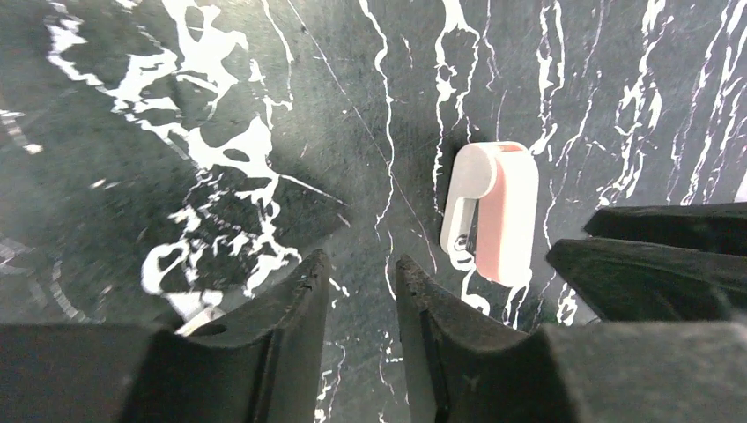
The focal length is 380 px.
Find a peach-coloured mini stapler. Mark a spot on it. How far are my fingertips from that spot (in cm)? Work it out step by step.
Where the fingertips would meet: pixel (360, 260), depth ≈ 14.9 cm
Peach-coloured mini stapler: pixel (493, 174), depth ≈ 16.6 cm
Forward = object depth - fingertip depth = 16.6 - 14.9 = 1.7 cm
Right of the fingertips ≈ 5.8 cm
Down from the fingertips ≈ -3.6 cm
Total distance = √(forward² + right² + down²) = √(1.7² + 5.8² + (-3.6)²) = 7.0 cm
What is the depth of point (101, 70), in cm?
10.7
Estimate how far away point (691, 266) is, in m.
0.104
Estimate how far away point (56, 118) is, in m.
0.107
